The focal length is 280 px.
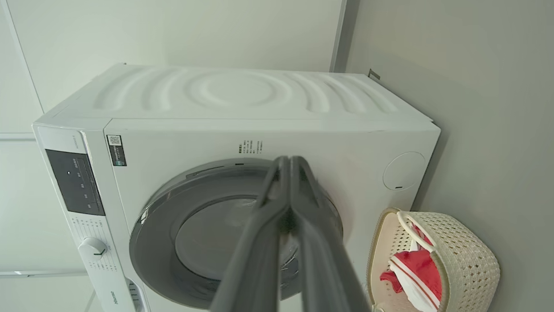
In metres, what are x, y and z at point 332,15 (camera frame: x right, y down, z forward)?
(0.167, -0.427, 0.820)

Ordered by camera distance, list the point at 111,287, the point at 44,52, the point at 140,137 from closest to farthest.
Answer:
the point at 140,137 → the point at 111,287 → the point at 44,52

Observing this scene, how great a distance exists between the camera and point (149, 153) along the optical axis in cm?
41.2

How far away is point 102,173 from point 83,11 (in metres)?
0.596

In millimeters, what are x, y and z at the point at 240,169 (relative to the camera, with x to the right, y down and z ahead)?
(-55, 19, 418)

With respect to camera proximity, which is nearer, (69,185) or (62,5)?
(69,185)

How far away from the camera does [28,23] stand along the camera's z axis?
2.404 feet

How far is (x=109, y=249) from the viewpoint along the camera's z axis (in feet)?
1.655

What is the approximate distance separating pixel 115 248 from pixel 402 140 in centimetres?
52.8

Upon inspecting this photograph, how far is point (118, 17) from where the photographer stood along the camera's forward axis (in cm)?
75.7

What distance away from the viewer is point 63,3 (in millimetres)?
721

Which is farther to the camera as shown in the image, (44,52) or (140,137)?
(44,52)

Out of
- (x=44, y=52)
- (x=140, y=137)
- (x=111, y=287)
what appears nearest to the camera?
(x=140, y=137)

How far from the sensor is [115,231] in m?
0.483

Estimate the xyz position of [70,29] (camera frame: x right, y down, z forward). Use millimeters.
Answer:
(-584, -357, 754)

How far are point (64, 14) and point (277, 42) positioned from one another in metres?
0.605

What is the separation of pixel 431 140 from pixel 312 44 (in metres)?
0.550

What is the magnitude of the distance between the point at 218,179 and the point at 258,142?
0.081m

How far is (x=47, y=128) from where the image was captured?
37.8 cm

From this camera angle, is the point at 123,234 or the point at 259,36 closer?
the point at 123,234

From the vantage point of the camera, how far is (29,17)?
728mm

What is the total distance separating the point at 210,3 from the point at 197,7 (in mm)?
39

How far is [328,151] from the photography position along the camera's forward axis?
1.441ft
